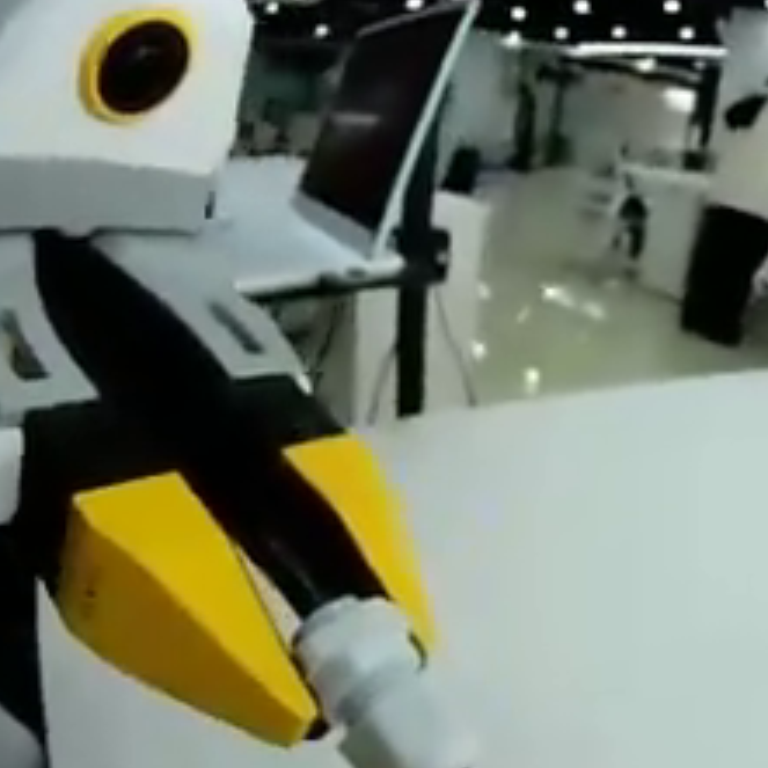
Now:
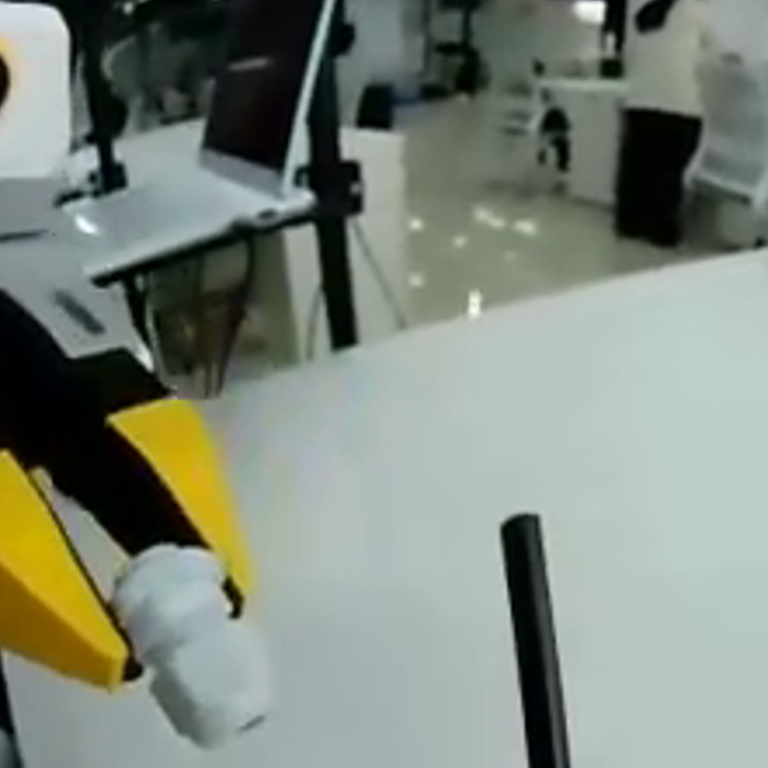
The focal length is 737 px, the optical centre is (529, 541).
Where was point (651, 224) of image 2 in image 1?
[716, 322]
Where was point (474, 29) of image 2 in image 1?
[565, 104]
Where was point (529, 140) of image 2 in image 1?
[607, 223]
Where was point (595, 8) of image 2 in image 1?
[686, 98]
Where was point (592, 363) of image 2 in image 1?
[652, 459]
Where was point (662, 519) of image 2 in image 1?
[704, 621]
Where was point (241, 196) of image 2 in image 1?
[331, 249]
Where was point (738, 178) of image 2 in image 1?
out of view
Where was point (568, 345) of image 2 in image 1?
[630, 439]
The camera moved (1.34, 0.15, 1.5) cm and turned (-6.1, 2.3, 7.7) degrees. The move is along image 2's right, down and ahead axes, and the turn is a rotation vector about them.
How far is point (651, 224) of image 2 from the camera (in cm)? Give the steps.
Match in image 1: (716, 322)
Lens distortion: too large to triangulate
Estimated depth ≈ 338.3 cm
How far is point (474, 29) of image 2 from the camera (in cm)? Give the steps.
Match in image 1: (565, 104)
Lens distortion: too large to triangulate
Estimated depth ≈ 475.1 cm
